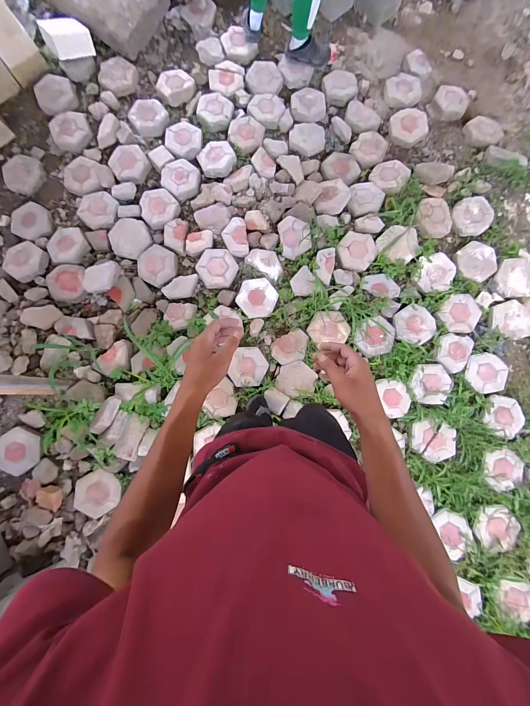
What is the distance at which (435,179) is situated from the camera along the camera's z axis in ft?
5.05

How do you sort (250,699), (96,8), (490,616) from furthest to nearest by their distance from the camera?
(96,8) → (490,616) → (250,699)

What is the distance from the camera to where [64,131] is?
1647 millimetres

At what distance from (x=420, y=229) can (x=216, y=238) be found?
41.94 inches

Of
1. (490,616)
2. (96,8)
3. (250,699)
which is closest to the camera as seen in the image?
(250,699)

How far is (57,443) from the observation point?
132.5 cm

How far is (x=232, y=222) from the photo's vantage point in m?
1.56

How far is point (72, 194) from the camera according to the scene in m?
1.64

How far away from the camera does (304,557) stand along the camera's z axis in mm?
221

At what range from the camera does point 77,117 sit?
1.63 meters

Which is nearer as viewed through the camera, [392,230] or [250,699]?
[250,699]

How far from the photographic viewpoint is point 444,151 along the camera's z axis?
1.65 metres

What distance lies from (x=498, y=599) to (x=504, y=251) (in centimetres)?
167.5

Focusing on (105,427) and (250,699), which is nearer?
(250,699)

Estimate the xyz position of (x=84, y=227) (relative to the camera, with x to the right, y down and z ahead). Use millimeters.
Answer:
(-1028, -720, 1659)

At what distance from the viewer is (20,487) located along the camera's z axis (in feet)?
4.52

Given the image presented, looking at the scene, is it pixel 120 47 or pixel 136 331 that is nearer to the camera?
pixel 136 331

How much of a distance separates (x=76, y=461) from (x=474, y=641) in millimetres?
1626

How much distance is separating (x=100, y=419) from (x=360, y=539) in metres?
1.39

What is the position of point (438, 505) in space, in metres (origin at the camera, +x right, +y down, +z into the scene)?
(0.843, 0.742, 1.414)

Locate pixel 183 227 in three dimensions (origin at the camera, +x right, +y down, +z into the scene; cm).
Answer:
(-44.3, -68.3, 158.5)

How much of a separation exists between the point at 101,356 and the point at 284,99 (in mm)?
1818

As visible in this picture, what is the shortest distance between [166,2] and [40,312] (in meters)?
1.95
